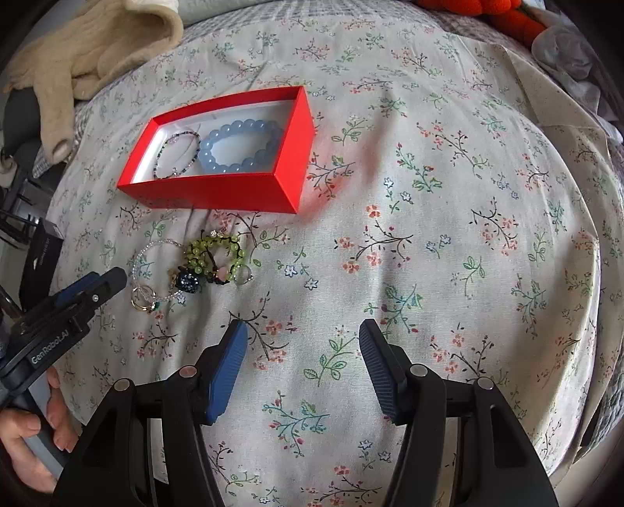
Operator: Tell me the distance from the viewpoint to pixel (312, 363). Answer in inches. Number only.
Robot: 6.0
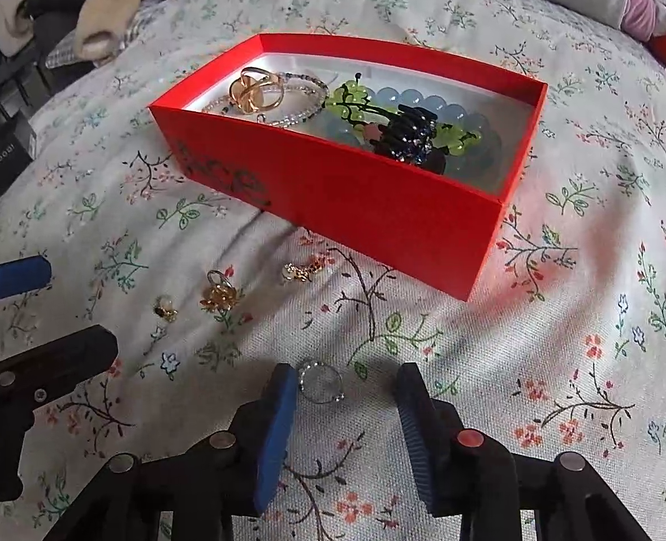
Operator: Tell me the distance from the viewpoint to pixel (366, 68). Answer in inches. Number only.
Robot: 6.5
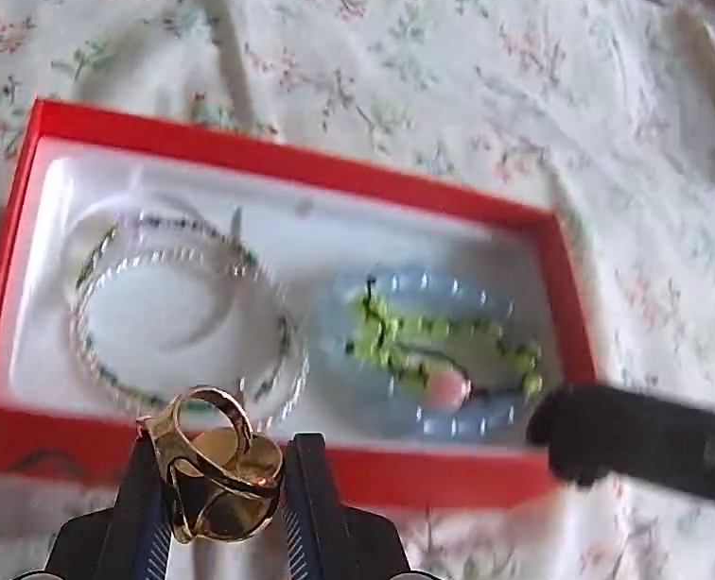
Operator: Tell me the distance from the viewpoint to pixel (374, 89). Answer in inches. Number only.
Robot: 13.1
